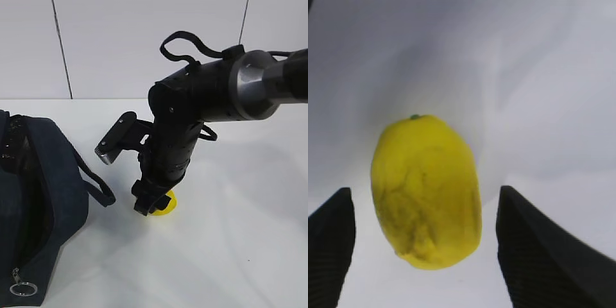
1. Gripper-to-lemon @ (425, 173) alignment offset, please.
0.001 meters right; 0.010 meters up
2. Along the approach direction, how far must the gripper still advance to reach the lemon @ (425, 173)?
0.009 meters
